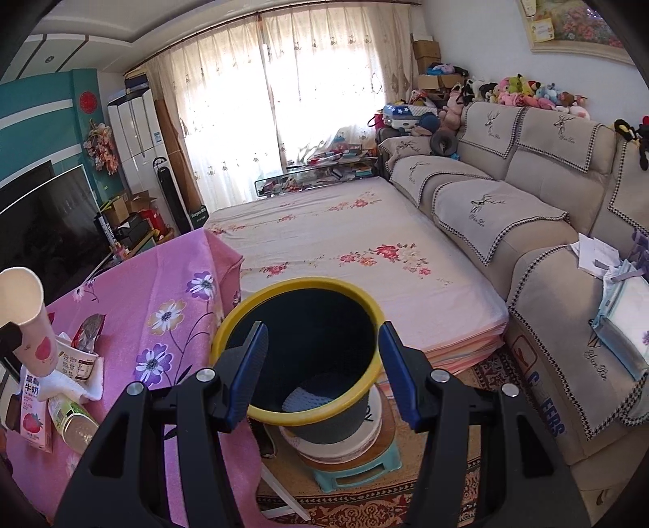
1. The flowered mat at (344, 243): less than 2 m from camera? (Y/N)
Y
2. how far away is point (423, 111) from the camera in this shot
approx. 1.8 m
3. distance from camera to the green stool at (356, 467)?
approx. 0.4 m
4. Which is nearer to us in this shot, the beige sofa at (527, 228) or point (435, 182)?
the beige sofa at (527, 228)
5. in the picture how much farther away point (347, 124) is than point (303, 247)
approx. 1.0 m
